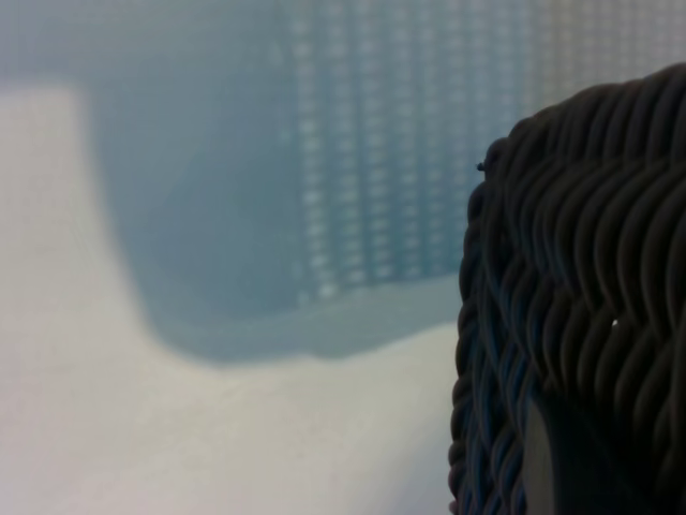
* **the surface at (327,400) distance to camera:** 0.14 m.
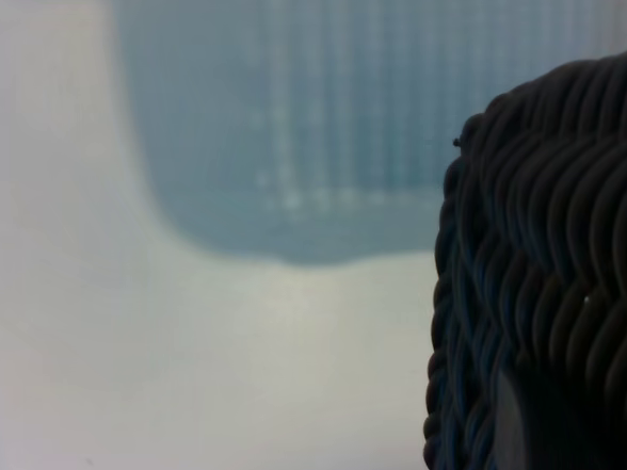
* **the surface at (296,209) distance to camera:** 0.16 m.
